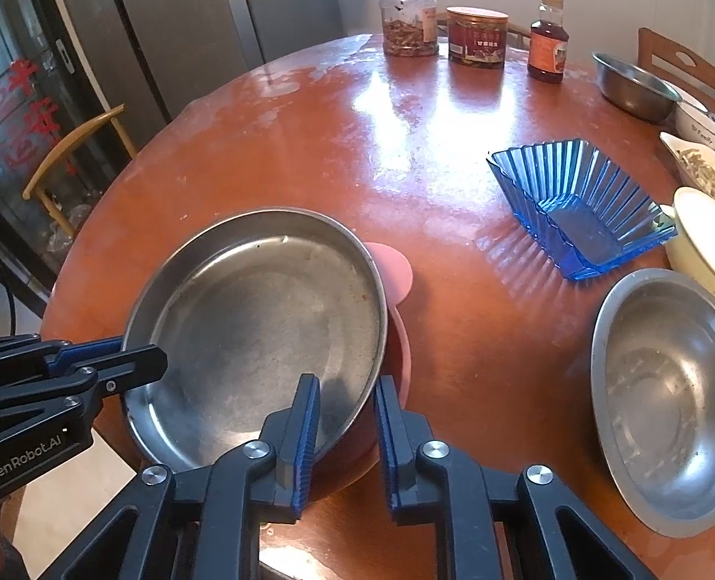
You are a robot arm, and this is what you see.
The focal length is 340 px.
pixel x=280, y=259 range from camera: 17.3 centimetres
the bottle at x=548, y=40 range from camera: 33.5 centimetres
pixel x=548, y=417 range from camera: 14.6 centimetres
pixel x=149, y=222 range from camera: 27.8 centimetres
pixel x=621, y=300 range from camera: 13.1 centimetres
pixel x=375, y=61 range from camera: 46.4 centimetres
